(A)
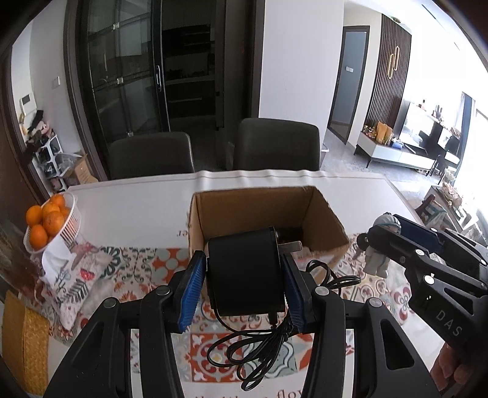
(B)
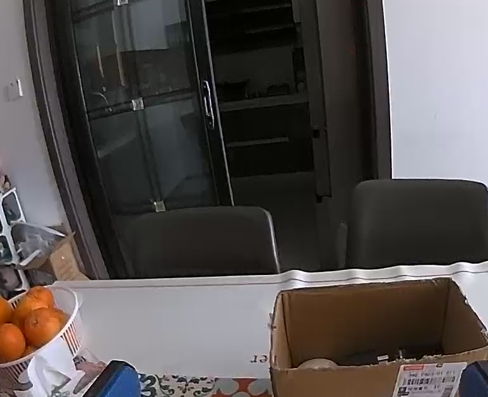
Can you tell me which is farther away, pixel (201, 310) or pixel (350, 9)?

pixel (350, 9)

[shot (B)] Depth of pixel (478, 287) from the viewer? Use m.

0.635 m

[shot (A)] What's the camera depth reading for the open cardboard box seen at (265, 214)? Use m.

0.378 m

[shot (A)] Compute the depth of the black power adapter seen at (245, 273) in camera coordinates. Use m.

0.102 m

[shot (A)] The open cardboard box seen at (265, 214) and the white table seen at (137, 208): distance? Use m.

0.378 m

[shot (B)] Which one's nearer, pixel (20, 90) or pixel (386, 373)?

pixel (386, 373)

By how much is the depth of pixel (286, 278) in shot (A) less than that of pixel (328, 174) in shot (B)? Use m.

1.724 m

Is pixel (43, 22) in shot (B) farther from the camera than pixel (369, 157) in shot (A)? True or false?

false

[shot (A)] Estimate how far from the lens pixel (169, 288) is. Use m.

0.077 m

